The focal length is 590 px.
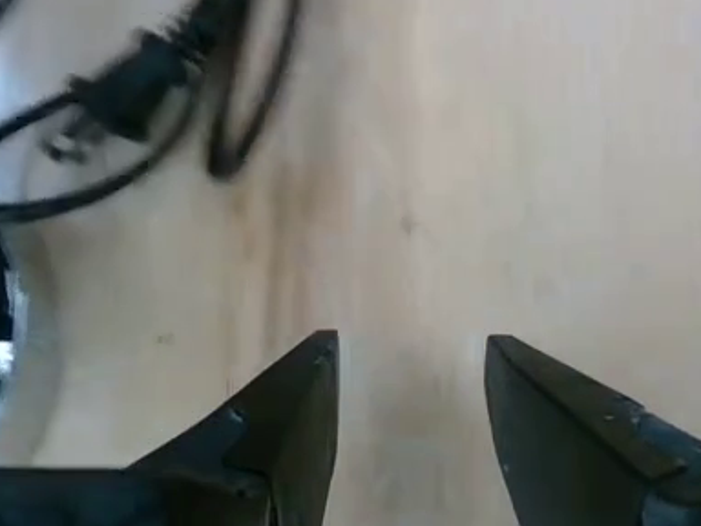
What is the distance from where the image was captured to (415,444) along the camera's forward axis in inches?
5.00

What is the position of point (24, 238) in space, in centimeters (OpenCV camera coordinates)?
(-10.1, -0.8, 18.0)

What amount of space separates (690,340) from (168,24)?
161 millimetres

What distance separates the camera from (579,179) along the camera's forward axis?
4.99 inches

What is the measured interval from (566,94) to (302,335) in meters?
0.081

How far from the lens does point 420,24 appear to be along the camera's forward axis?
0.483ft

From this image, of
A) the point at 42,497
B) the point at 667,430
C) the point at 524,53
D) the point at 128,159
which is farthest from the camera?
the point at 128,159

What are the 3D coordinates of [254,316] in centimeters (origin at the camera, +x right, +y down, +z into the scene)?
(-2.4, 1.3, 14.6)

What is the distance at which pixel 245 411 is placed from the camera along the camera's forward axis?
0.074 m

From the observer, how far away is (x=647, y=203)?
12.1cm

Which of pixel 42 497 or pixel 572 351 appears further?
pixel 572 351

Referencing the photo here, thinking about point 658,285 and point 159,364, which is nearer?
point 658,285

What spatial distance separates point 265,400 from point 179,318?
0.084m

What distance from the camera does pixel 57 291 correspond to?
0.170 metres

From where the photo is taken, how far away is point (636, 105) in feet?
0.413

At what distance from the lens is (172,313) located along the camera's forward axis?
0.509ft

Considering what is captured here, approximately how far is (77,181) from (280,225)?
7.2 cm

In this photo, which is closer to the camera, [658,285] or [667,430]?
[667,430]

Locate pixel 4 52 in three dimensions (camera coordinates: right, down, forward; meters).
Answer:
(-0.120, -0.073, 0.201)

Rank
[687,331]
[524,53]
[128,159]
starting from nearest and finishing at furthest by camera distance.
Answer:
[687,331] → [524,53] → [128,159]

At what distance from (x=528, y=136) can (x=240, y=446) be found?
9.8cm

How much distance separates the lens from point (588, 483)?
0.067 metres

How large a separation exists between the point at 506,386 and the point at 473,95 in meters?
0.075
